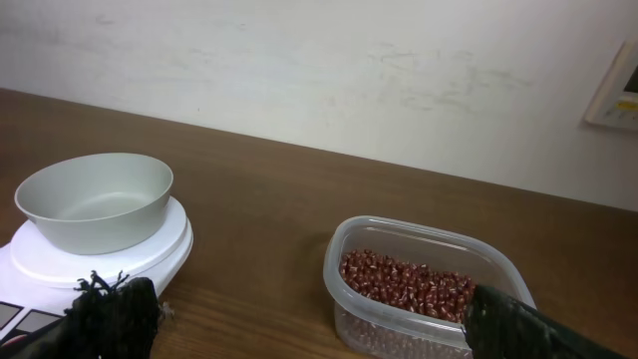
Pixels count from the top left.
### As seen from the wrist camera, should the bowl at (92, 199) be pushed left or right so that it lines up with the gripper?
Right.

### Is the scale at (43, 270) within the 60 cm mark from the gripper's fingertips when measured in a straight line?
Yes.

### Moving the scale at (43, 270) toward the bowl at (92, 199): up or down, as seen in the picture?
Up.

